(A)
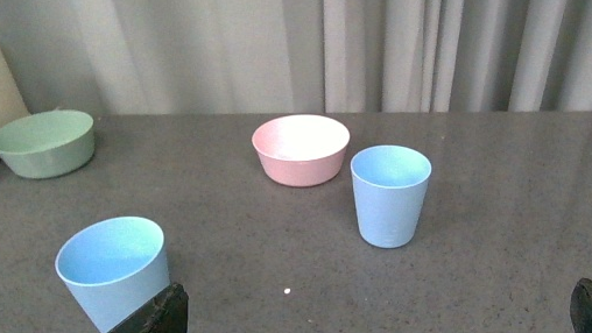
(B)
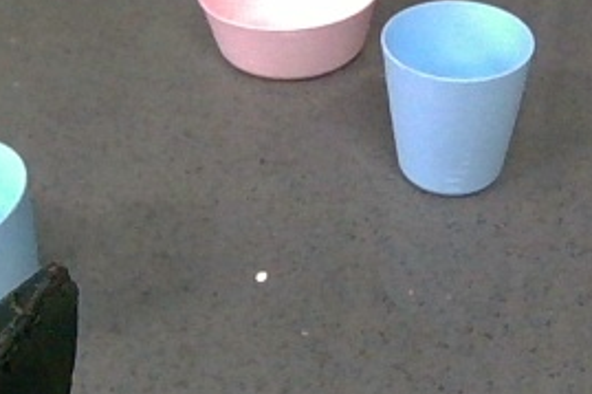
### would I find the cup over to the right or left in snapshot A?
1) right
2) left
1

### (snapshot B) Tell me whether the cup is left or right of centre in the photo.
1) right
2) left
1

